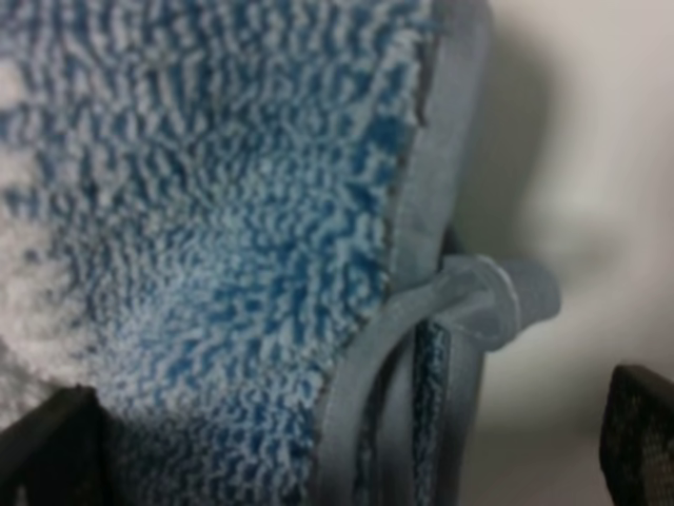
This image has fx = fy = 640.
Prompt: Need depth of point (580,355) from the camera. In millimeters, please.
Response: 117

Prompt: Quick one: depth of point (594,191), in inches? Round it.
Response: 4

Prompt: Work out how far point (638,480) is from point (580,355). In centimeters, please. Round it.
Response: 2

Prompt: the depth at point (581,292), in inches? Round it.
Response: 4

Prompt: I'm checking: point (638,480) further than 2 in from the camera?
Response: Yep.

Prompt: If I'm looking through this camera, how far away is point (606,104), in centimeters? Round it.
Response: 10

